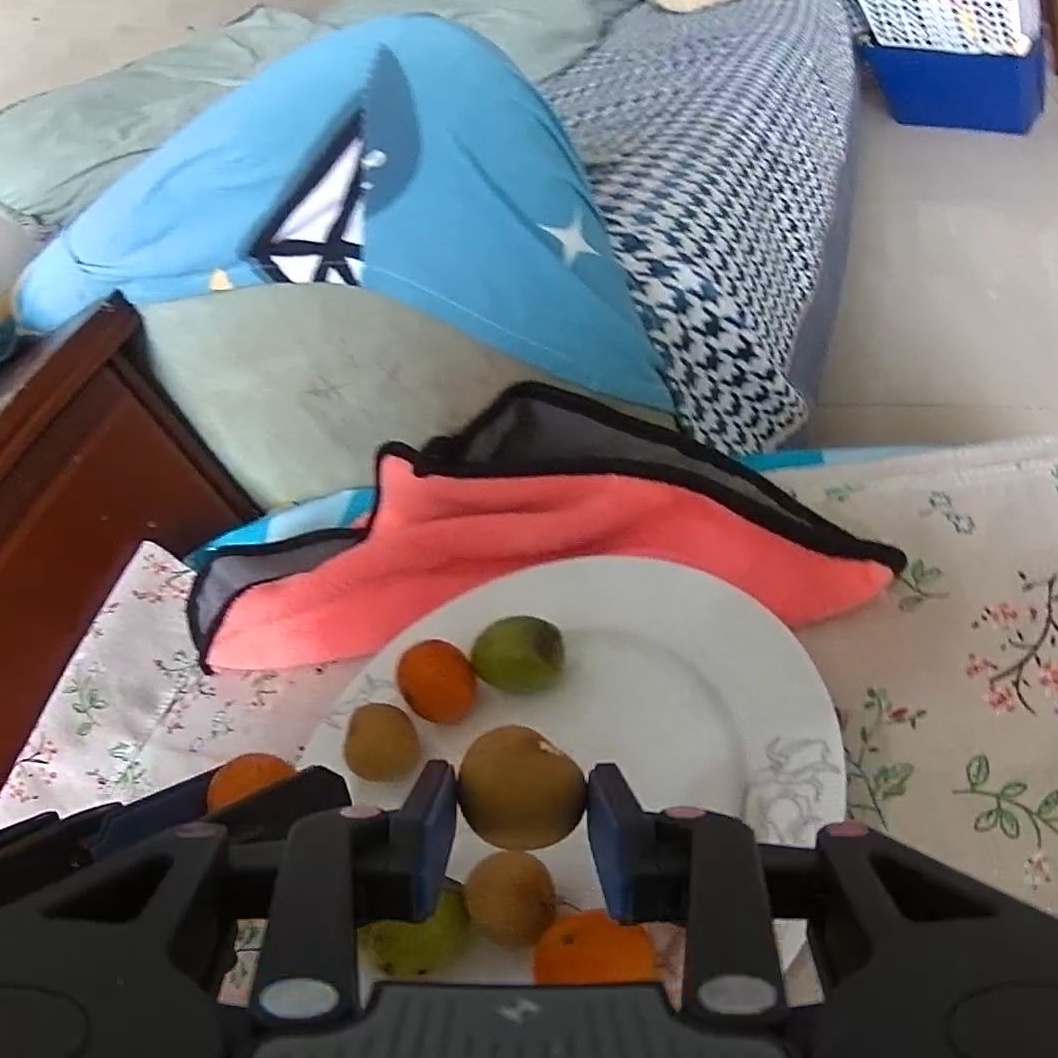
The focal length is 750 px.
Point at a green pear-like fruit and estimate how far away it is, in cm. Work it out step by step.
Pixel: (520, 653)
Opposite edges: (469, 655), (564, 655)
Span in pixels = 564 − 469 = 95 px
Physical span ≈ 3.5 cm
Distance from the camera = focal length × physical span / span in pixels = 750 × 3.5 / 95 = 27.6 cm
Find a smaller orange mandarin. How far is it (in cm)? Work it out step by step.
Pixel: (435, 680)
Opposite edges: (413, 645), (462, 719)
Span in pixels = √((462 − 413)² + (719 − 645)²) = 89 px
Physical span ≈ 3.3 cm
Distance from the camera = focal length × physical span / span in pixels = 750 × 3.3 / 89 = 27.8 cm
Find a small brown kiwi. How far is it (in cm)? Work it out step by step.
Pixel: (383, 743)
Opposite edges: (381, 783), (384, 703)
Span in pixels = √((384 − 381)² + (783 − 703)²) = 80 px
Physical span ≈ 3.0 cm
Distance from the camera = focal length × physical span / span in pixels = 750 × 3.0 / 80 = 28.1 cm
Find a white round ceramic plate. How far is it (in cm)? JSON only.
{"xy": [728, 663], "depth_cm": 23.9}
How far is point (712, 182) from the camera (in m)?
0.479
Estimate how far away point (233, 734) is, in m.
0.345
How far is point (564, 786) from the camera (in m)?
0.132
